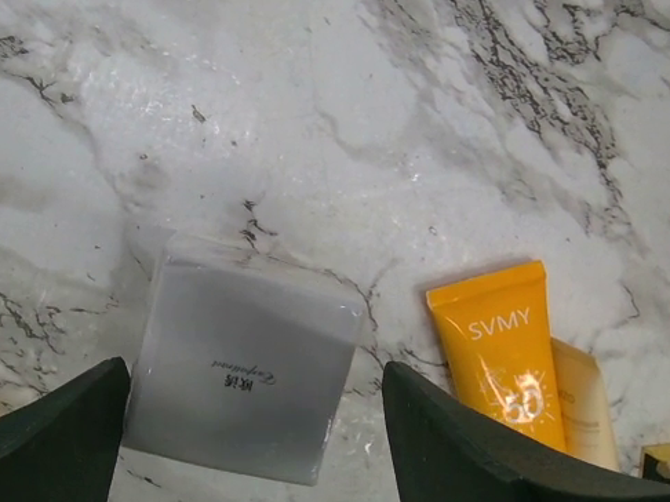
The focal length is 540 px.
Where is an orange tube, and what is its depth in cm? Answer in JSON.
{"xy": [490, 317], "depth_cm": 19.0}
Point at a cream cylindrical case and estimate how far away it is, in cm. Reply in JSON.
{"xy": [592, 443], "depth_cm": 19.5}
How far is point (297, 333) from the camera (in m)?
0.142
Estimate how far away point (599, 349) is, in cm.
21.3
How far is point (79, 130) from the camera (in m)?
0.171
